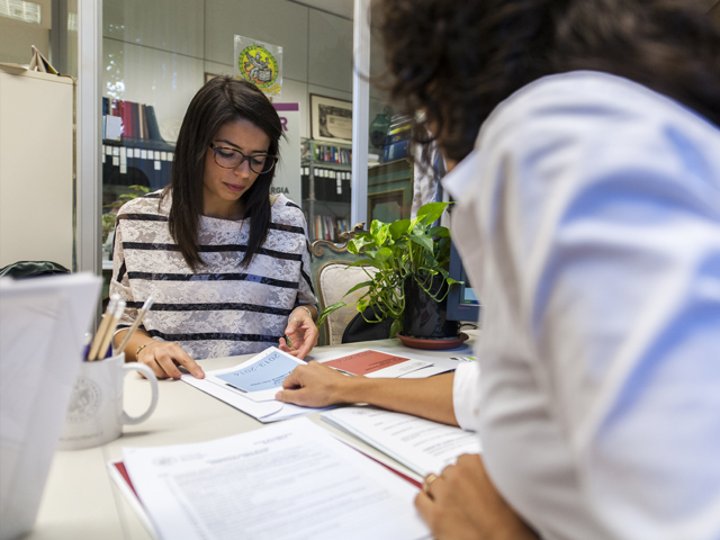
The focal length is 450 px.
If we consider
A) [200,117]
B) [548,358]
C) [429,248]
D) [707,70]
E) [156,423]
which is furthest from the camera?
[200,117]

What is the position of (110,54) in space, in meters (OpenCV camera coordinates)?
(-1.27, -1.09, 2.27)

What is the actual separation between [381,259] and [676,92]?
0.96m

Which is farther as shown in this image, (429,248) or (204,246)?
(204,246)

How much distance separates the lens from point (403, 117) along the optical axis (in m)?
0.50

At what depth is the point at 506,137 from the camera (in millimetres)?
251

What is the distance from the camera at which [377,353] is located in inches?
46.0

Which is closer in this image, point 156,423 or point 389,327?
point 156,423

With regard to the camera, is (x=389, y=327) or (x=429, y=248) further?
(x=389, y=327)

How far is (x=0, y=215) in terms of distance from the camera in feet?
5.86

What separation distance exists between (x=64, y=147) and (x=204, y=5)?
1.33 metres

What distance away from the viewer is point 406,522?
429 millimetres

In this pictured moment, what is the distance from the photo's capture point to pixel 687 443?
206 mm

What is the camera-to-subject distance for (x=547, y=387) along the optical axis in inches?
9.9

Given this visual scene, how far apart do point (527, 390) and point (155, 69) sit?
2.80 metres

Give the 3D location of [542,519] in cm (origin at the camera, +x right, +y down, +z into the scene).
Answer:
(13, 17, 31)

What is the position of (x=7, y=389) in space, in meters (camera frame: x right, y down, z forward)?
(-0.26, 0.09, 0.33)

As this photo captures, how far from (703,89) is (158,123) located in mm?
2675

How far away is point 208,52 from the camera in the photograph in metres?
2.68

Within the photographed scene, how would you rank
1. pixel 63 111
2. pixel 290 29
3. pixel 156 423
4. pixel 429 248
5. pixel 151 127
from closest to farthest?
1. pixel 156 423
2. pixel 429 248
3. pixel 63 111
4. pixel 151 127
5. pixel 290 29

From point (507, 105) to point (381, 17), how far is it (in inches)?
7.5

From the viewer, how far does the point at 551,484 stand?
0.97 ft

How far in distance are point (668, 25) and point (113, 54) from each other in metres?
2.62
